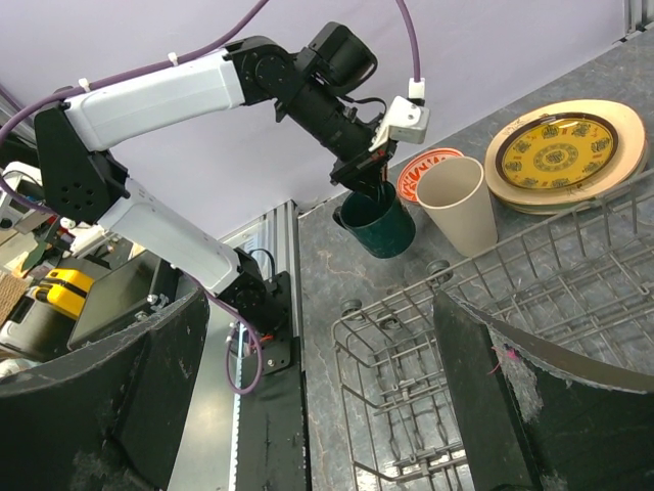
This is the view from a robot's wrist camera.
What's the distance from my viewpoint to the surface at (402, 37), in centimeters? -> around 69.0 cm
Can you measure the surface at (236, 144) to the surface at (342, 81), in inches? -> around 15.4 in
